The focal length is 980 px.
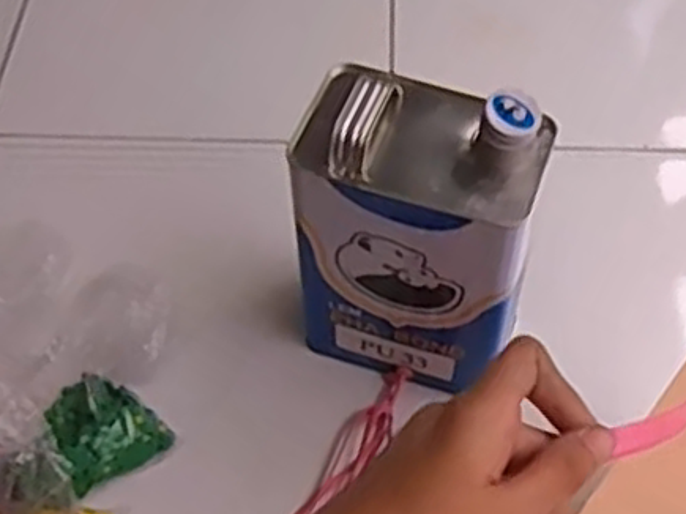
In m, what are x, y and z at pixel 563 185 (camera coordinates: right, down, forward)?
(0.218, -0.070, 0.946)

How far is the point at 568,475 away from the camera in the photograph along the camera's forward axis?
0.30m

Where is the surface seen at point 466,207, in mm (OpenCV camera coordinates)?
(81, -32, 629)

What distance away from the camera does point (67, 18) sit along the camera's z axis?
108.8 centimetres

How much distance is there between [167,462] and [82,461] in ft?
0.24

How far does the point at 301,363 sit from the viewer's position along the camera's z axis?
82.4 cm

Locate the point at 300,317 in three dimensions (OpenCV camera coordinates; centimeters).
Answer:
(-3.4, 5.1, 81.9)

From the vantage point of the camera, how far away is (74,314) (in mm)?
811

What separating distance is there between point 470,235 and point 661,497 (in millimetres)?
213

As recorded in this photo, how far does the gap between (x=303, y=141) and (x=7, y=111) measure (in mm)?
459

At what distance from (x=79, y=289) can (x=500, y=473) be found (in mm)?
583

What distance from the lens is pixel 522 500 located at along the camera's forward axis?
0.29 meters

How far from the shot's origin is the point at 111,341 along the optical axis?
0.79 metres

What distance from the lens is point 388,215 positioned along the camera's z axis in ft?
2.14

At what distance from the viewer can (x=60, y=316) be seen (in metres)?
0.81

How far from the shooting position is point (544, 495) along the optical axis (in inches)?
11.62
